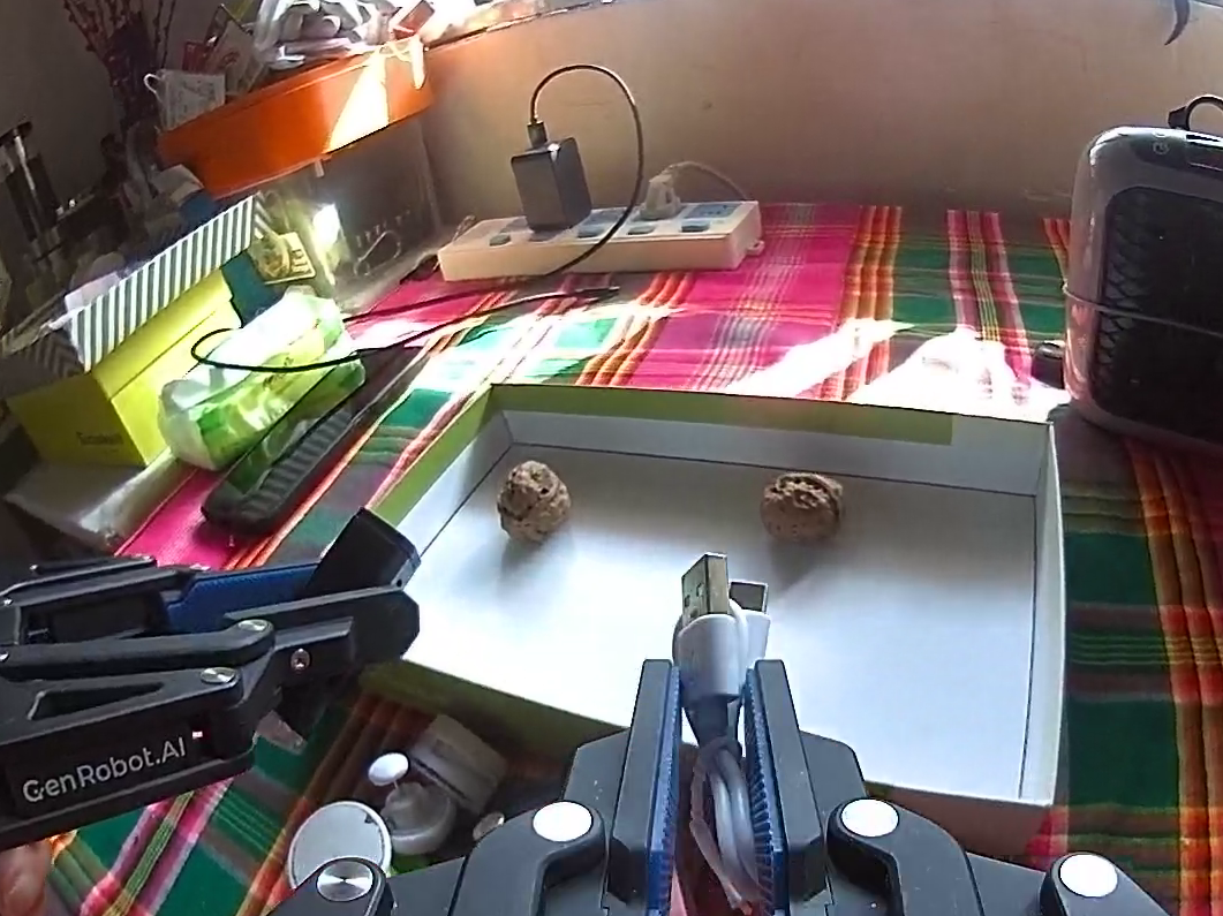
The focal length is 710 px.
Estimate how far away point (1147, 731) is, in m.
0.176
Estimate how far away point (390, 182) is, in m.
0.586
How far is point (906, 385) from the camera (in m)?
0.326
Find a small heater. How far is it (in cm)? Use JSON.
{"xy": [1205, 258], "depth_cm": 20.3}
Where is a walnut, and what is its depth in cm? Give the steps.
Position in the image: (533, 502)
Opposite edges: (504, 529), (558, 475)
Size in pixels = sqrt((558 - 504)^2 + (529 - 475)^2) = 76 px
Actual size ≈ 2.9 cm
Depth = focal length * actual size / size in pixels = 710 * 2.9 / 76 = 27.1 cm
